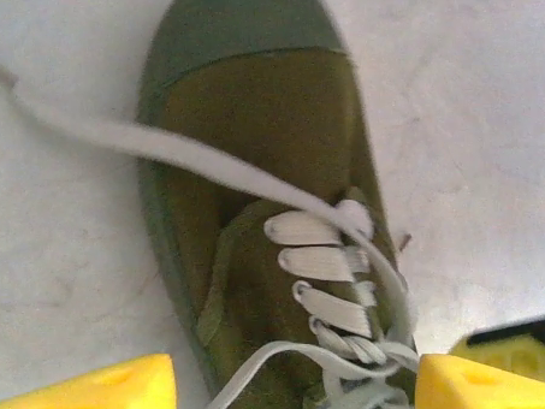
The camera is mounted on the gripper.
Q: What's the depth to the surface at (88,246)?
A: Roughly 17.1 centimetres
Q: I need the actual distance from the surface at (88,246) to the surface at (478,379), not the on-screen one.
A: Roughly 13.8 centimetres
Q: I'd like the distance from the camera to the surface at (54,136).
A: Roughly 16.8 centimetres
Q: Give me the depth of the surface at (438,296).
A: Roughly 27.6 centimetres
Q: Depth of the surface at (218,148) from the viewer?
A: Roughly 16.0 centimetres
